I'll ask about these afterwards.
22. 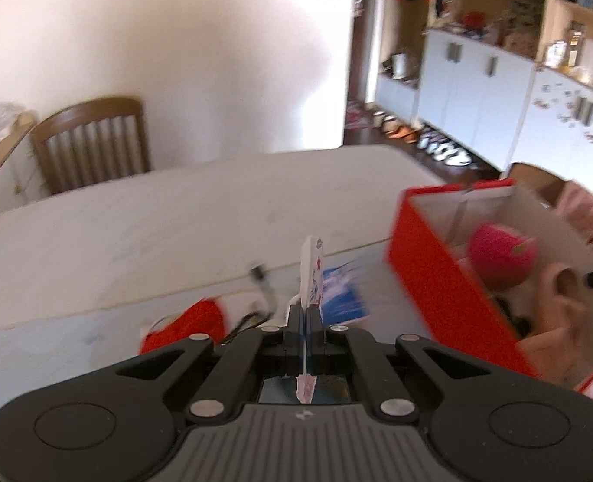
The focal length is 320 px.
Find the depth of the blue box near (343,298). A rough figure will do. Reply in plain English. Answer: Judging by eye, the blue box near (343,298) is 13 in from the camera.
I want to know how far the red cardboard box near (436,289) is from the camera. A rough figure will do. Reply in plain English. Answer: Judging by eye, the red cardboard box near (436,289) is 12 in from the camera.
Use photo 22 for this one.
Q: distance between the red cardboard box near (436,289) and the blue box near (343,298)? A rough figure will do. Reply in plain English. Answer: The red cardboard box near (436,289) and the blue box near (343,298) are 4 in apart.
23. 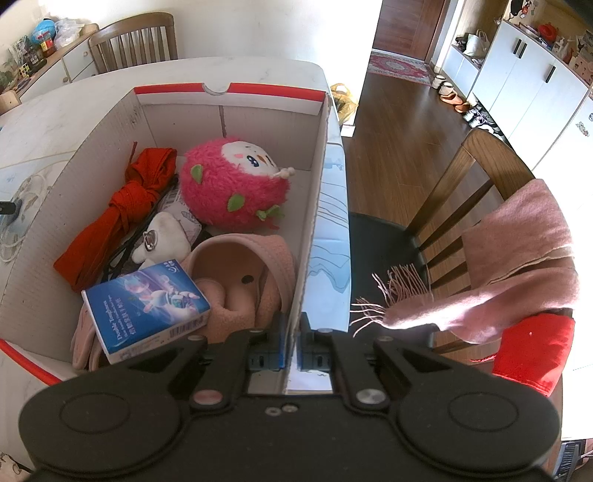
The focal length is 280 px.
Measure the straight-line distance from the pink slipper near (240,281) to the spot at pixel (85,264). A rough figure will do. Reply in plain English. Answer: A string stretched from the pink slipper near (240,281) to the spot at pixel (85,264) would measure 6 in.
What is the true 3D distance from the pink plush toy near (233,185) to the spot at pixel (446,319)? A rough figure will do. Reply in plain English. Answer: The estimated distance from the spot at pixel (446,319) to the pink plush toy near (233,185) is 17 in.
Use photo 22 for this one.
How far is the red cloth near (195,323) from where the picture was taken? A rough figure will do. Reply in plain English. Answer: The distance from the camera to the red cloth near (195,323) is 11 in.
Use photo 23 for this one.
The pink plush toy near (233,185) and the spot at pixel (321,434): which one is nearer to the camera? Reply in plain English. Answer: Of the spot at pixel (321,434) and the pink plush toy near (233,185), the one nearer the lens is the spot at pixel (321,434).
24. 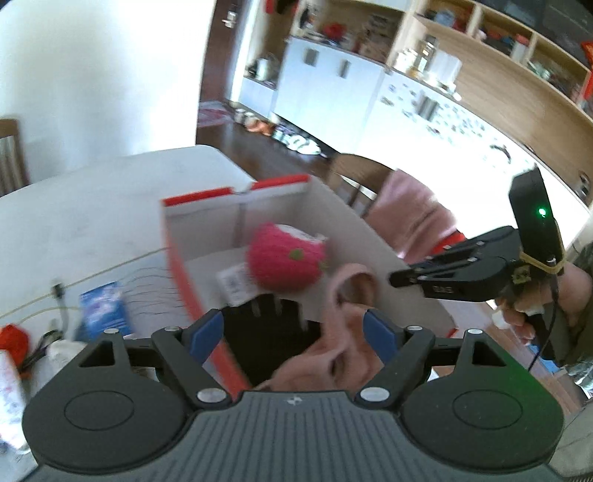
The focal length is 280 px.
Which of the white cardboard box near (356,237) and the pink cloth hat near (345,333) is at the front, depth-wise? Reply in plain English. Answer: Comparing the white cardboard box near (356,237) and the pink cloth hat near (345,333), the smaller distance from the camera belongs to the pink cloth hat.
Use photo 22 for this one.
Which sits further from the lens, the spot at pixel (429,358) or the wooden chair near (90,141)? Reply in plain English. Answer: Looking at the wooden chair near (90,141) and the spot at pixel (429,358), the one further back is the wooden chair near (90,141).
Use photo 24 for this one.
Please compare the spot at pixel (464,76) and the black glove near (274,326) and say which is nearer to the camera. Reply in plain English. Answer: The nearer to the camera, of the spot at pixel (464,76) and the black glove near (274,326), is the black glove near (274,326).
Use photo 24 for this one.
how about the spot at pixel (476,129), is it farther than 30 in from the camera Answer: yes
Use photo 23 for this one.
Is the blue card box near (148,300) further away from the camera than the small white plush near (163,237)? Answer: no
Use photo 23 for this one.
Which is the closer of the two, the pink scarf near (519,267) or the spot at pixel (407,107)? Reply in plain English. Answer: Between the pink scarf near (519,267) and the spot at pixel (407,107), the one more in the foreground is the pink scarf near (519,267).
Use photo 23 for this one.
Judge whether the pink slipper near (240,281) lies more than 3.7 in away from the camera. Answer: yes
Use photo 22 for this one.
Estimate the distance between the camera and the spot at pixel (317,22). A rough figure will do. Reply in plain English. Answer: The depth of the spot at pixel (317,22) is 42 in.
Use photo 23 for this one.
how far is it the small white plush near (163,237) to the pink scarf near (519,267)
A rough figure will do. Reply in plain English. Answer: Straight-line distance, the small white plush near (163,237) to the pink scarf near (519,267): 18 in.
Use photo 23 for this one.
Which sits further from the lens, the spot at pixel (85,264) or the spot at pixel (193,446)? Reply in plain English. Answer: Looking at the spot at pixel (193,446) and the spot at pixel (85,264), the one further back is the spot at pixel (85,264).
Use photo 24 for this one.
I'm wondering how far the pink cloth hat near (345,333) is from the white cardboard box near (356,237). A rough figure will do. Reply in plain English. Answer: The distance of the white cardboard box near (356,237) from the pink cloth hat near (345,333) is about 5 in.
